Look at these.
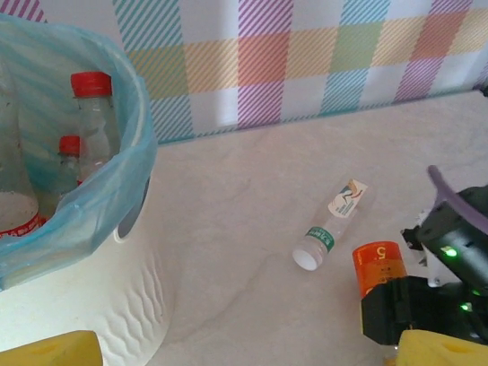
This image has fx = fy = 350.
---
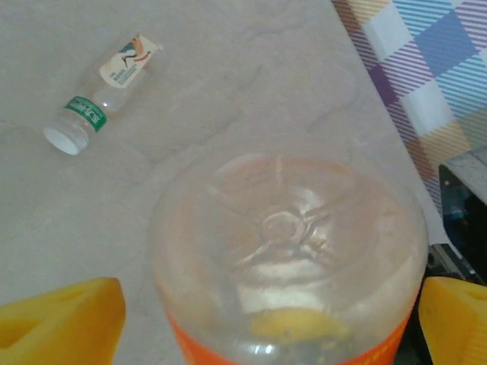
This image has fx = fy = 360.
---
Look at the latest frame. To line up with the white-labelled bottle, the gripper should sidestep left.
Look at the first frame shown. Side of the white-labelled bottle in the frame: right.
